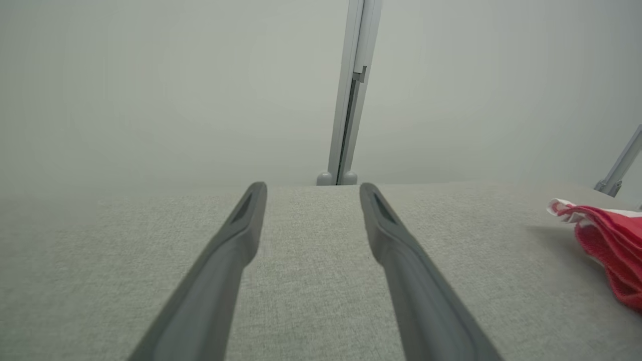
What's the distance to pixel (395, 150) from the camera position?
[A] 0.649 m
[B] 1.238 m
[A]
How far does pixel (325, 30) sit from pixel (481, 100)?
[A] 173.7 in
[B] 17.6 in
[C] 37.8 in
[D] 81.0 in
[B]
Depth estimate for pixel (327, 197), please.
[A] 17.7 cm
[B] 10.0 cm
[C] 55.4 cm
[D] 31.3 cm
[D]
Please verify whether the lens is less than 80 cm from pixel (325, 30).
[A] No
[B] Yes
[B]
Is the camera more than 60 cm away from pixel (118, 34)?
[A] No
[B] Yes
[A]
